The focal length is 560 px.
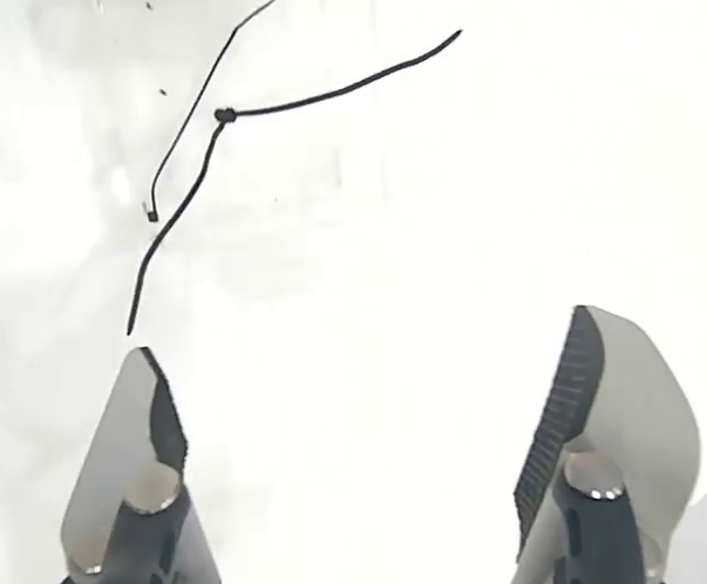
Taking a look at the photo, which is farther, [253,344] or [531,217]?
[531,217]

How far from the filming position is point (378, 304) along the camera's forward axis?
289mm

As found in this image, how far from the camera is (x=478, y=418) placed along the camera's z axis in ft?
1.117

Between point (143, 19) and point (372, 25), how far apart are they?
0.092m

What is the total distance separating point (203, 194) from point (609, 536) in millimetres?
206

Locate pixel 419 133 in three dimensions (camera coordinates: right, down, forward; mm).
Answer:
(28, -73, 268)

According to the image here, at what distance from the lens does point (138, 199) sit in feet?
0.757

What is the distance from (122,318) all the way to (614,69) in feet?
0.908

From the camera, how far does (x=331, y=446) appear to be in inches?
12.01

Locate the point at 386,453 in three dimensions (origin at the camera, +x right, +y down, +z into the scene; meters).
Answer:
(0.015, 0.094, 0.321)

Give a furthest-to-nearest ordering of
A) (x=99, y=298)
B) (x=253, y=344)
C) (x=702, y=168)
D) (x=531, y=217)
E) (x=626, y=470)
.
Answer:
(x=702, y=168)
(x=531, y=217)
(x=253, y=344)
(x=99, y=298)
(x=626, y=470)

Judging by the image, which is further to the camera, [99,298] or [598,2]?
[598,2]

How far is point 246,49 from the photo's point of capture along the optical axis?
0.228m

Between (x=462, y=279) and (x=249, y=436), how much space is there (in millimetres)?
136

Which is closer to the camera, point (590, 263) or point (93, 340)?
point (93, 340)

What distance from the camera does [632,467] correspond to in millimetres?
83

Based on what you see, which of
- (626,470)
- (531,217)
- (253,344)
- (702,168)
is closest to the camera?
(626,470)

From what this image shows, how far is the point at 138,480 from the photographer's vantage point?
0.086 metres

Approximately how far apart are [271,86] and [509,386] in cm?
21.9

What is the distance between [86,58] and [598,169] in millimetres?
258

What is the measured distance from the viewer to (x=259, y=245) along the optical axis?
0.256 m

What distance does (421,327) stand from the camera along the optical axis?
0.303 m

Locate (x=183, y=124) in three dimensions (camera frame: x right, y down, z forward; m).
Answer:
(-0.069, -0.065, 0.229)
